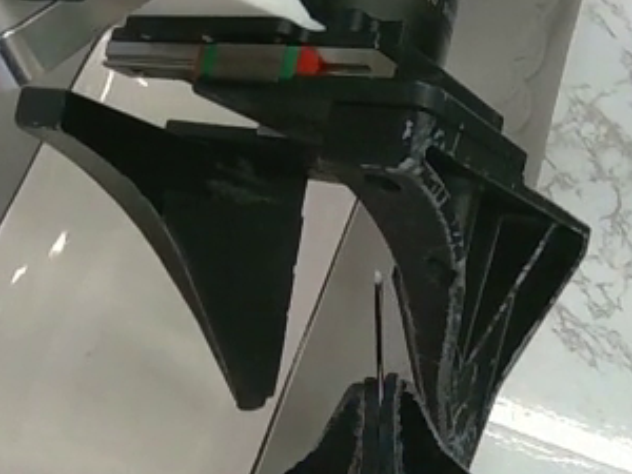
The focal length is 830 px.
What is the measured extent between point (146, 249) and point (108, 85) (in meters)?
0.09

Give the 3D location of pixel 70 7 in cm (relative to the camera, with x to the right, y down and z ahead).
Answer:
(-4.1, -3.8, 14.5)

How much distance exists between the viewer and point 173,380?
1.290 feet

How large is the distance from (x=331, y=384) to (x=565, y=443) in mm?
120

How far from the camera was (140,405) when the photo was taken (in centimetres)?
38.9

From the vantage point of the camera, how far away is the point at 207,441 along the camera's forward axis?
0.38m

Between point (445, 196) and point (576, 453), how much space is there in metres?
0.27

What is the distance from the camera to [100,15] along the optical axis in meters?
0.15

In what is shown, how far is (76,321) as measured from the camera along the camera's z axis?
0.40m

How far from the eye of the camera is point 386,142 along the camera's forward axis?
15.7cm

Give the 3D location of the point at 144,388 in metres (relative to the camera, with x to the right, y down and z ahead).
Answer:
(-0.080, 0.072, 0.392)

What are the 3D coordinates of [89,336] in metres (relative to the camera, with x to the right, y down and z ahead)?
(-0.107, 0.048, 0.401)

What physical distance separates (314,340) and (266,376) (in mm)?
126

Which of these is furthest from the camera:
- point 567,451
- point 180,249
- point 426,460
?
point 567,451

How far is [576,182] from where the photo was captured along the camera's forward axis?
445 millimetres

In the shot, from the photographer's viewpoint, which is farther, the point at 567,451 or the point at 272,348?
the point at 567,451

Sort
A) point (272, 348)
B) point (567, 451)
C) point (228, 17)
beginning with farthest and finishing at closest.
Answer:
point (567, 451), point (272, 348), point (228, 17)

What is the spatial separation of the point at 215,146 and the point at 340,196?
0.557 feet

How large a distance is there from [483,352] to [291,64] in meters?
0.10

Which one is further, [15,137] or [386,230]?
[15,137]

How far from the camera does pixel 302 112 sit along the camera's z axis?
7.00 inches

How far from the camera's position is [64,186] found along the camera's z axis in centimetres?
42.0

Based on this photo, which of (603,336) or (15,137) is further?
(15,137)
